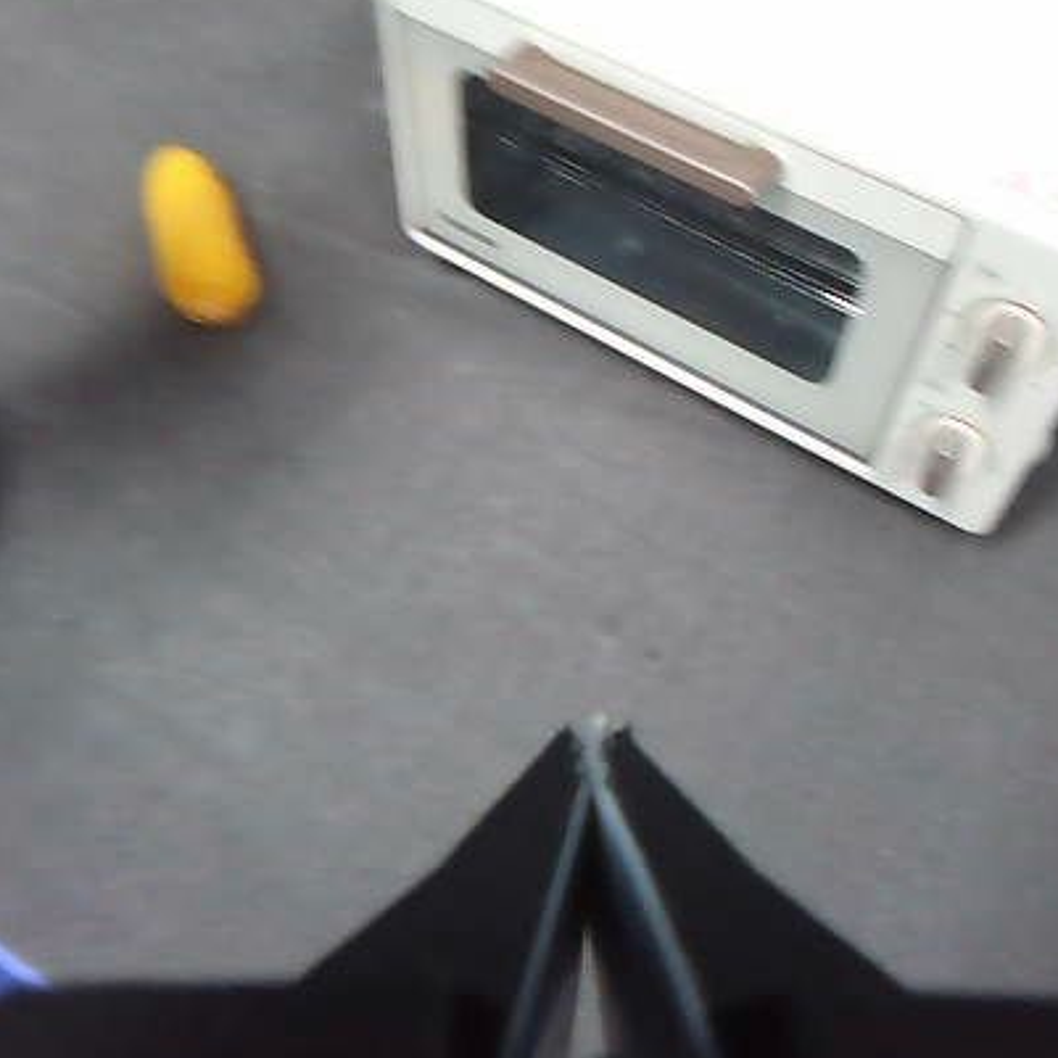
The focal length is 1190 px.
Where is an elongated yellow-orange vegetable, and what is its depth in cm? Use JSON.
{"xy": [201, 254], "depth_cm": 65.4}
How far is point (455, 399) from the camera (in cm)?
65.3
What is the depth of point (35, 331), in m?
0.66
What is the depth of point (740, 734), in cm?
55.2
